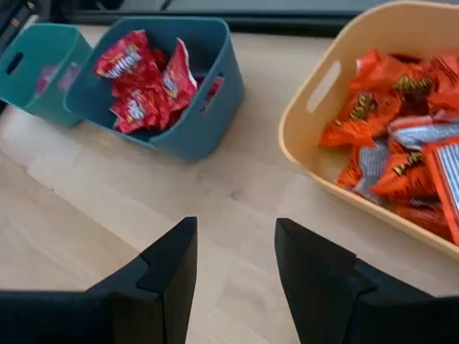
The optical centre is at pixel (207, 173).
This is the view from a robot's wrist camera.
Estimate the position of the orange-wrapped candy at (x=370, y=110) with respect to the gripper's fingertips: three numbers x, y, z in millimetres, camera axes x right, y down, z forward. (120, -70, 140)
